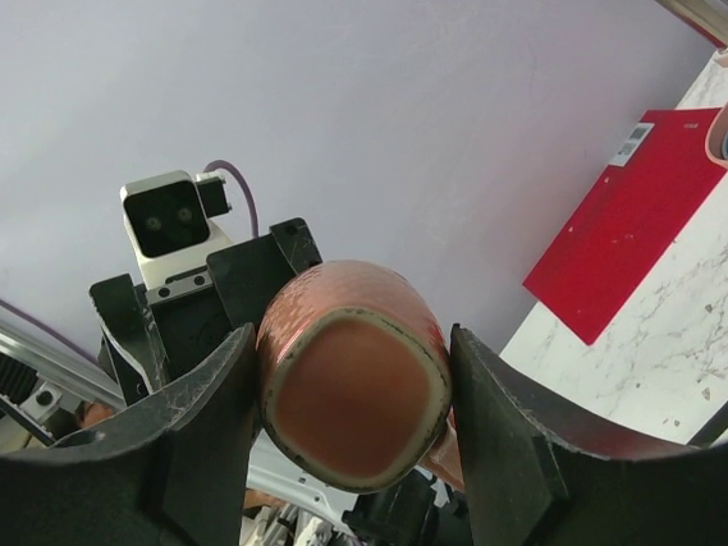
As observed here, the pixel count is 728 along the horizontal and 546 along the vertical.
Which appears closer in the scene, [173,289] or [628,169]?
[173,289]

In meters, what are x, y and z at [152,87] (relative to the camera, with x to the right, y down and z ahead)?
(-0.313, -0.275, 0.734)

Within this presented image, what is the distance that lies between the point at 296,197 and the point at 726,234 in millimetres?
549

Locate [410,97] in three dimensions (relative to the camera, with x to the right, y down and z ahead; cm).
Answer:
(6.8, -25.9, 73.5)

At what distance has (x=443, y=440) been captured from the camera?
14.3cm

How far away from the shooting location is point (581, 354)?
578 millimetres

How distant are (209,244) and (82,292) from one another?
62.7 cm

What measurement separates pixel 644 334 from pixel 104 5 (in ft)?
2.681

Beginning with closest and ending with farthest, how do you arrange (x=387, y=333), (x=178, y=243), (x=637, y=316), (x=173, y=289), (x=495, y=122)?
(x=387, y=333) < (x=173, y=289) < (x=178, y=243) < (x=637, y=316) < (x=495, y=122)

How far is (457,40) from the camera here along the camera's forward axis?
714 millimetres

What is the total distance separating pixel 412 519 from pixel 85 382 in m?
0.599

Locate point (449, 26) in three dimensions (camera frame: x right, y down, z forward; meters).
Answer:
(0.123, -0.354, 0.709)

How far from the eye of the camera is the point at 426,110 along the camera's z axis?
2.427 ft

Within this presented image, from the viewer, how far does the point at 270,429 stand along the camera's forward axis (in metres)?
0.122

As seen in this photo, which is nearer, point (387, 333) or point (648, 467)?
point (648, 467)

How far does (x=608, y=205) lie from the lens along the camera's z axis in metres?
0.698

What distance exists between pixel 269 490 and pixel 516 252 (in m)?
0.502

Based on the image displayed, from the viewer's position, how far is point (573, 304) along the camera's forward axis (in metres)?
0.643

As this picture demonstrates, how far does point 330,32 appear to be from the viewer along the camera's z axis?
0.713 metres

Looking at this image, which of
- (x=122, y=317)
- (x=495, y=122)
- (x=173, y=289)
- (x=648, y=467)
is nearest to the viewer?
(x=648, y=467)

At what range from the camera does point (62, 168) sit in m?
0.766

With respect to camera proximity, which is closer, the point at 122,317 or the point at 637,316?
the point at 122,317

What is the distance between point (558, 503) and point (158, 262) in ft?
0.930
